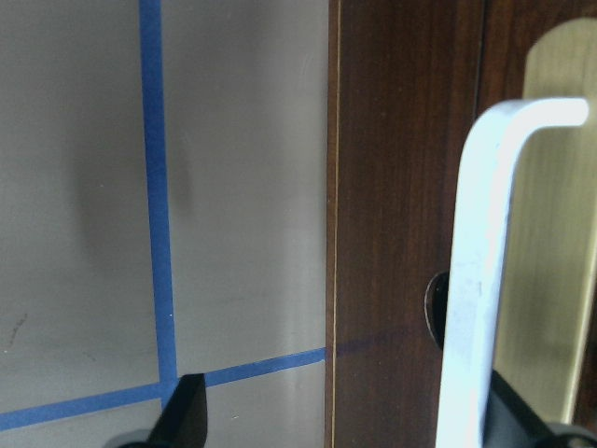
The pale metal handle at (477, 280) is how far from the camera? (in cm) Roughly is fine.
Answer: 12 centimetres.
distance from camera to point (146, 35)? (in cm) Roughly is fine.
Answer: 21 centimetres.
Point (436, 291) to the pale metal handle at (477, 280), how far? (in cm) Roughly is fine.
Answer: 7 centimetres.
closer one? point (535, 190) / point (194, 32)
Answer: Point (535, 190).
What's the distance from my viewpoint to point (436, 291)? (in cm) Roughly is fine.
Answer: 19 centimetres.
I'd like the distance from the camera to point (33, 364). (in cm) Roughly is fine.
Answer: 22 centimetres.
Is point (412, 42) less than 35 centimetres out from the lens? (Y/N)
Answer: Y.
